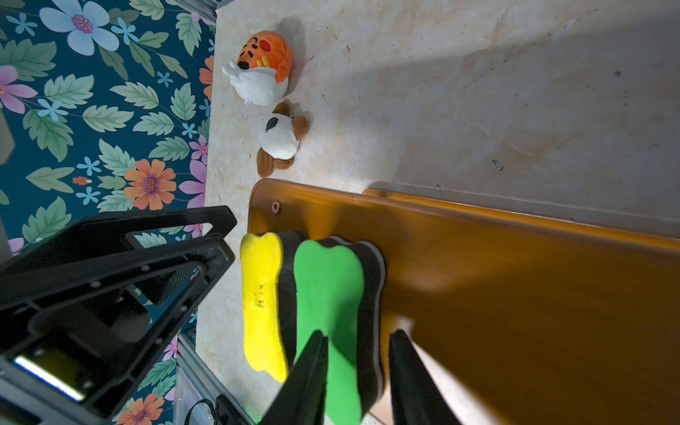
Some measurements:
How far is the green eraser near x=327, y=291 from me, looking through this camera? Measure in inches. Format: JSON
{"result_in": 4.0}
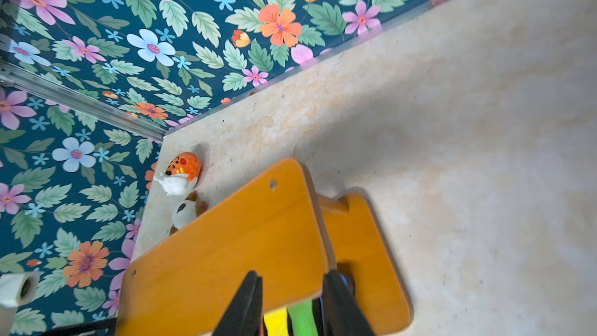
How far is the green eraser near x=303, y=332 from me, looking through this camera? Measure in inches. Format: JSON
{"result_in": 10.0}
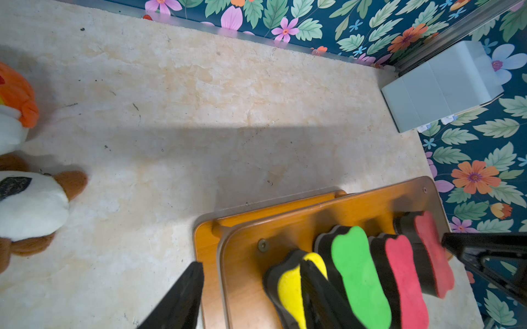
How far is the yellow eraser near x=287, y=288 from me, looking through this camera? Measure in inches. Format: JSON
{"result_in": 4.3}
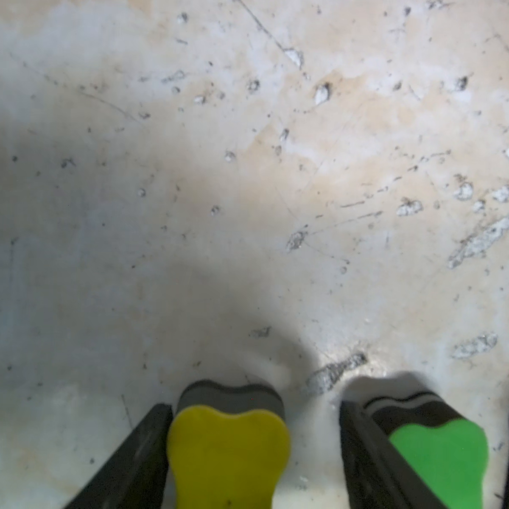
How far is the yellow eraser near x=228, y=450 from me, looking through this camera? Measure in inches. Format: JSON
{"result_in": 3.2}
